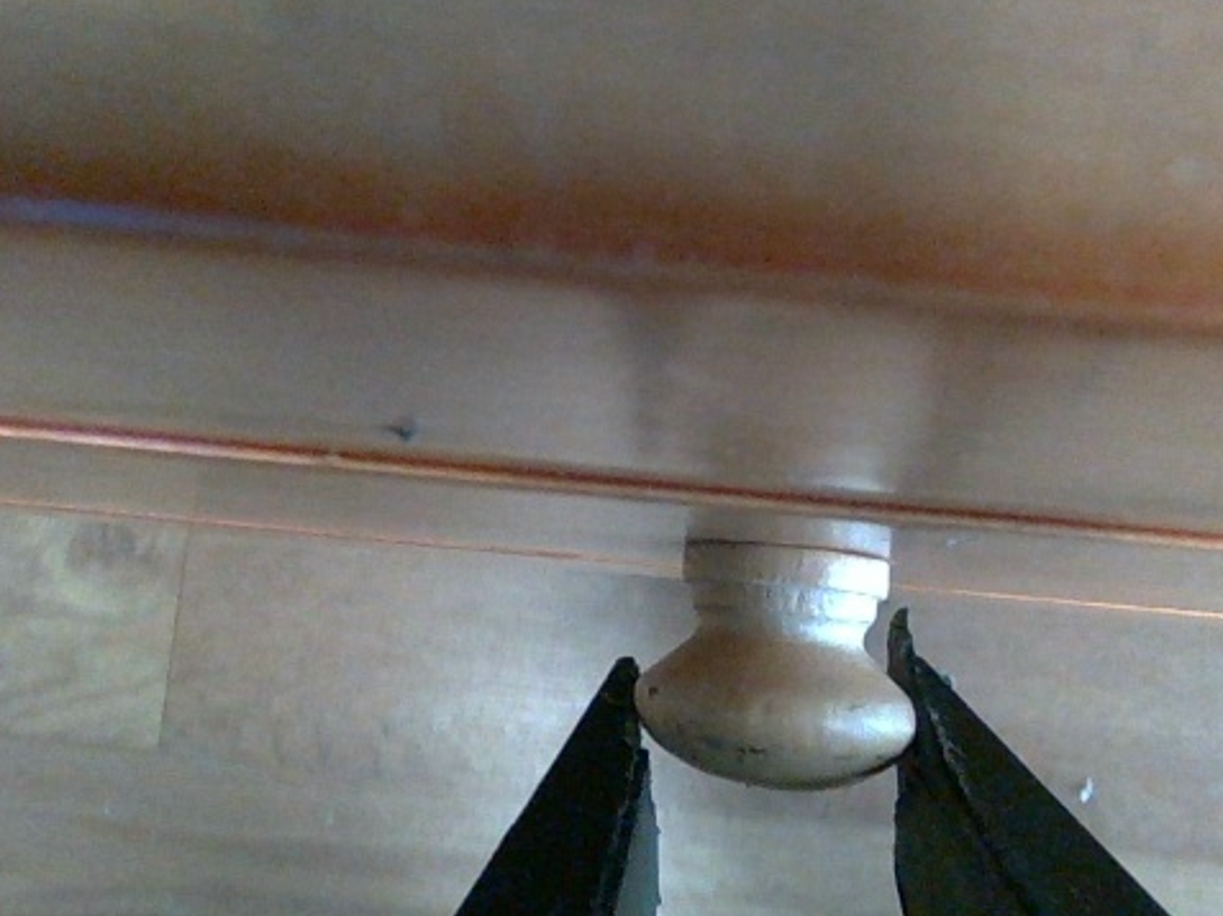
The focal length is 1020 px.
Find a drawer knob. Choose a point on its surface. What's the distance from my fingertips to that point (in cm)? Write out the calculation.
Where the fingertips would meet: pixel (740, 688), depth ≈ 10.0 cm
Drawer knob: pixel (773, 688), depth ≈ 8.2 cm
Ahead = object depth - fingertip depth = 8.2 - 10.0 = -1.8 cm
Right of the fingertips ≈ 0.1 cm
Down from the fingertips ≈ -0.4 cm
Distance = √(ahead² + right² + down²) = √((-1.8)² + 0.1² + (-0.4)²) = 1.8 cm
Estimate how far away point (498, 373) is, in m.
0.067
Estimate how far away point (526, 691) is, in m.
0.406
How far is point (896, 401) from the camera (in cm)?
6.6
